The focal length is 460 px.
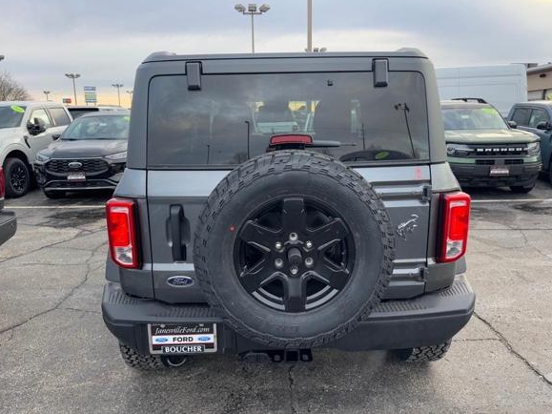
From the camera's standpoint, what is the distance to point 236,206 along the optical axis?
2023 millimetres

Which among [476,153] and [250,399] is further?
[476,153]

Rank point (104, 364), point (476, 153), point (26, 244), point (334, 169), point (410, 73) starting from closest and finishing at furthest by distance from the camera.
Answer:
point (334, 169) < point (410, 73) < point (104, 364) < point (26, 244) < point (476, 153)

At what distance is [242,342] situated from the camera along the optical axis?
233cm

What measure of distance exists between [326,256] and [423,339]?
0.73 m

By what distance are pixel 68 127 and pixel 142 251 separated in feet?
27.7

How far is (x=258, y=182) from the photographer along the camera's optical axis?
2017mm

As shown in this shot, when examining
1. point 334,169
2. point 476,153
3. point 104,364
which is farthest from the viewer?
point 476,153

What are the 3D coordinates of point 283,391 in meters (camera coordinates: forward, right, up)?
(2.81, 0.05, -1.14)

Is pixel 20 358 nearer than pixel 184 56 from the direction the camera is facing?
No

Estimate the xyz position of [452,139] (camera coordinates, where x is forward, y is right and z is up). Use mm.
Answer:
(8551, 3286, 1252)

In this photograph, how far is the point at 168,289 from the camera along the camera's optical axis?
7.89 feet

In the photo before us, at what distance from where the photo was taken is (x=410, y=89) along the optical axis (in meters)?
2.44

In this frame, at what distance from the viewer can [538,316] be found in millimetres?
3804

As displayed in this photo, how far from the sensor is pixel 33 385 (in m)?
2.88

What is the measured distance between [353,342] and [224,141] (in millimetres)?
1239

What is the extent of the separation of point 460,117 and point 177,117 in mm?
8555

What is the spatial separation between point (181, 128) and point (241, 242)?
2.40ft

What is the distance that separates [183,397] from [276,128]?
170 cm

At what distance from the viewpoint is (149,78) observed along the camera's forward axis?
94.0 inches

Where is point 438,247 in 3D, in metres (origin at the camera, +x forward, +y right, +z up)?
(2.48, 0.88, -0.22)

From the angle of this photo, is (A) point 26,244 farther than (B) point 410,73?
Yes

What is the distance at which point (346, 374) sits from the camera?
2980mm
